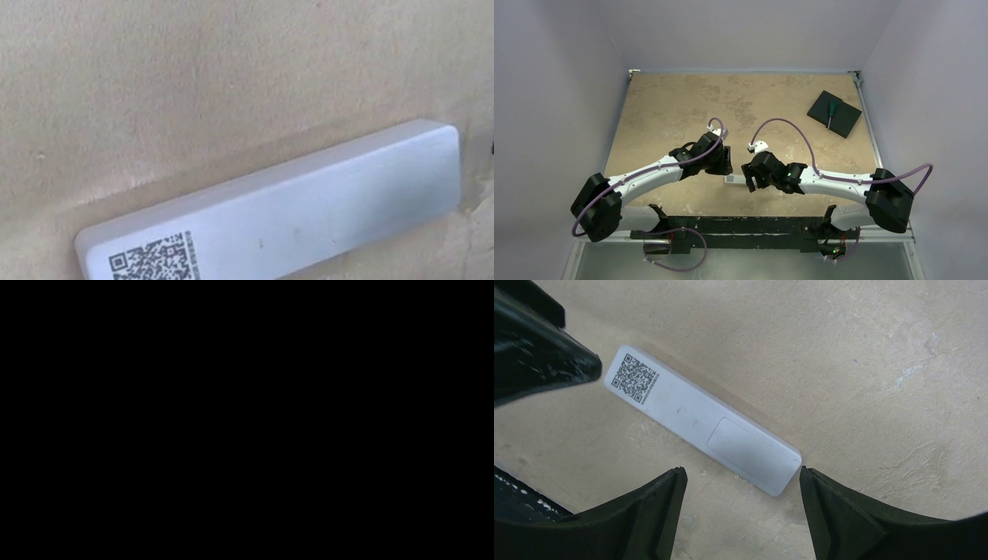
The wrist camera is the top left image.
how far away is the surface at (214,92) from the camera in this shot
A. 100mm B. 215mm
B
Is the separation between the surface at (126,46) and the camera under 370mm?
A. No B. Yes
B
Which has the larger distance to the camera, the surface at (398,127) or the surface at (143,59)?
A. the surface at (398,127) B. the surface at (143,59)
A
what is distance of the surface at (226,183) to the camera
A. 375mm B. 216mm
B
